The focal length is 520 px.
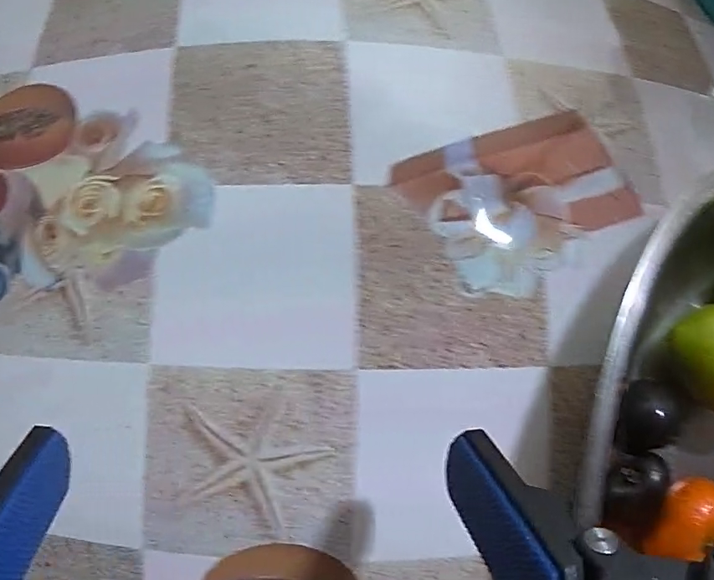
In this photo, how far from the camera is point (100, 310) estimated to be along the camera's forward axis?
15.7 centimetres

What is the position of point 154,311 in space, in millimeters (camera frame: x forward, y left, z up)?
(159, 66, -7)

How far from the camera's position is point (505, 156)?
0.600ft

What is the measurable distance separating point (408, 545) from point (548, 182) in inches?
5.34

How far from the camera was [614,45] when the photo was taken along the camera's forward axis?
20.4cm

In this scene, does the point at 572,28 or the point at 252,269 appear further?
the point at 572,28

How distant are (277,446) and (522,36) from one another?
0.192 meters

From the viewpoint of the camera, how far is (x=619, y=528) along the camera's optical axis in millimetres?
145

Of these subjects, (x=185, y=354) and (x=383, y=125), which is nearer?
(x=185, y=354)

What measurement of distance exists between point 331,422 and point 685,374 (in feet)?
0.413

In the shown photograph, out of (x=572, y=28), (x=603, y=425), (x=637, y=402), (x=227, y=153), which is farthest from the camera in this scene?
(x=572, y=28)

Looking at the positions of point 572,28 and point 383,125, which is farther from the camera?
point 572,28

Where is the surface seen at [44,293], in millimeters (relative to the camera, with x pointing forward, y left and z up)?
(157, 109, -1)

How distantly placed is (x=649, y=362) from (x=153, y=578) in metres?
0.189

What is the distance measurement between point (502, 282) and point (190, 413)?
112 millimetres

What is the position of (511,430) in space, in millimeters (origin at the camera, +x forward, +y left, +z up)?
(162, -53, -46)

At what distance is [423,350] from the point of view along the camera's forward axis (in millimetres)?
165

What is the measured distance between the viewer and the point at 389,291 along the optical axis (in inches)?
6.61

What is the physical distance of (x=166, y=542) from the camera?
142 mm

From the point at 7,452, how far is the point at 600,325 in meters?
0.215

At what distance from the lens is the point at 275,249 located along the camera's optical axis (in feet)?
0.548

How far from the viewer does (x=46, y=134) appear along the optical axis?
16.9 cm

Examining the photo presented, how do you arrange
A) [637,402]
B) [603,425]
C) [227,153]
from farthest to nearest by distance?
[227,153], [637,402], [603,425]
